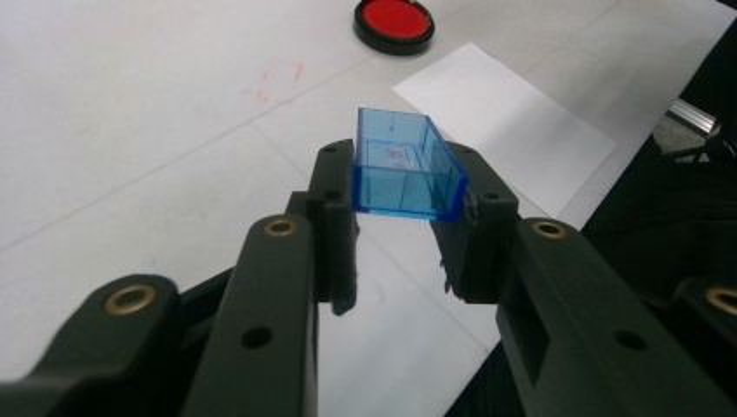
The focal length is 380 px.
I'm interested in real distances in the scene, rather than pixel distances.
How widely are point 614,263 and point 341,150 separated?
0.216m

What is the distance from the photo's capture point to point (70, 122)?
22.3 cm

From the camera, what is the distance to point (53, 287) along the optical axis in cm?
17.4

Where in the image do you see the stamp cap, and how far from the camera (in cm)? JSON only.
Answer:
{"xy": [404, 178], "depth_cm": 8.9}

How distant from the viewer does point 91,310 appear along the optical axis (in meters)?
0.055

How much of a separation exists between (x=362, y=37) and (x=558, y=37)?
0.654 feet

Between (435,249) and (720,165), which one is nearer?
(435,249)

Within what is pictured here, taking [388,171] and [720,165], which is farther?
[720,165]

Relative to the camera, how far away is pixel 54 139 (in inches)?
8.49

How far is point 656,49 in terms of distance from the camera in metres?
0.382

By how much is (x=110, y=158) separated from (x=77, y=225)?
0.144 feet

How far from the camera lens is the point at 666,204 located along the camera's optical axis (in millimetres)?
279

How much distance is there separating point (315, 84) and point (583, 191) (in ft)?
0.672

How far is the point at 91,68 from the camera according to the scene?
24.8 cm

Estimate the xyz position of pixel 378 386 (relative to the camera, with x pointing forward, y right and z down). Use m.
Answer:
(0.176, 0.004, 0.083)

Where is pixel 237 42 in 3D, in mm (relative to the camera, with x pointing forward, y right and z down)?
(286, -100, -127)

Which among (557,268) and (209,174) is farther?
(209,174)

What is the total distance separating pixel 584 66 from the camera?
34.4 cm
